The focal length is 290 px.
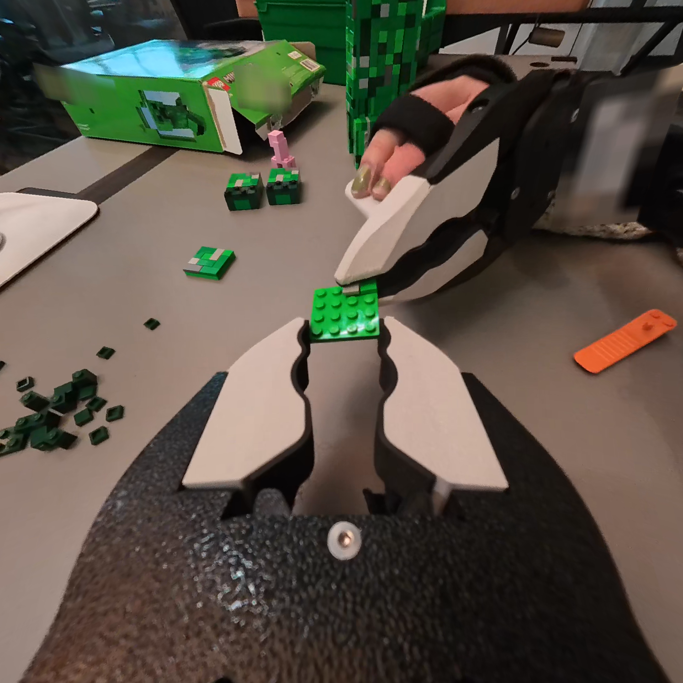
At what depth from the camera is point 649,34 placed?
231.0 centimetres

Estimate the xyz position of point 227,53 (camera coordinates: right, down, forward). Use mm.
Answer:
(-157, -398, 397)

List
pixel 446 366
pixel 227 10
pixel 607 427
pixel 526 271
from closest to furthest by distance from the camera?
1. pixel 446 366
2. pixel 607 427
3. pixel 526 271
4. pixel 227 10

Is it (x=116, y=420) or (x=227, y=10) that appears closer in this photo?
(x=116, y=420)

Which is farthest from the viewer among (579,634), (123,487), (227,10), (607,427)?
(227,10)

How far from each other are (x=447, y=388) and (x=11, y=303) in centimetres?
34.4

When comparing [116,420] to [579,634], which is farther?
[116,420]

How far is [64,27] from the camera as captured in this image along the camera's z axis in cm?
224.0

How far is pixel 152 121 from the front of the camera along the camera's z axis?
0.39 m

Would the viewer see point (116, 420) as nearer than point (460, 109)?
No

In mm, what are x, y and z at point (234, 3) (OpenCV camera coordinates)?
(-421, -1335, 1131)

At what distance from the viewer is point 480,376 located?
0.18 metres

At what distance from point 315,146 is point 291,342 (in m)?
0.39

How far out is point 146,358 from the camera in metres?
0.20

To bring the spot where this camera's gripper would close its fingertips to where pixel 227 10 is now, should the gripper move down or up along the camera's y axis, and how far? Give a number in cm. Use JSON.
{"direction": "up", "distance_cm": 125.2}

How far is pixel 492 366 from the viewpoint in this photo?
185 millimetres

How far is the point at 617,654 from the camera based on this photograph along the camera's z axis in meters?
0.04

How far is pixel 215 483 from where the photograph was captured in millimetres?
62

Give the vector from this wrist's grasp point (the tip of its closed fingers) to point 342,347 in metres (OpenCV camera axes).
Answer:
(0.000, 0.013, 0.055)

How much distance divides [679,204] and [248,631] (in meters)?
0.20

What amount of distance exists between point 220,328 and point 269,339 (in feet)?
0.40

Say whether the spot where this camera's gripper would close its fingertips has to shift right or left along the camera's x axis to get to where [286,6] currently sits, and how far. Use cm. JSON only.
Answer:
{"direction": "left", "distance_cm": 9.7}

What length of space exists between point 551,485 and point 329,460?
0.368 feet

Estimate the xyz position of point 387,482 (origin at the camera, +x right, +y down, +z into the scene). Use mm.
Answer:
(12, 38, 76)

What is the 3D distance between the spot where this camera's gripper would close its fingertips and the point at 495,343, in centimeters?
11.6

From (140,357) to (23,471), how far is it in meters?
0.08

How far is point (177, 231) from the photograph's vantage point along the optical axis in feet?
0.95
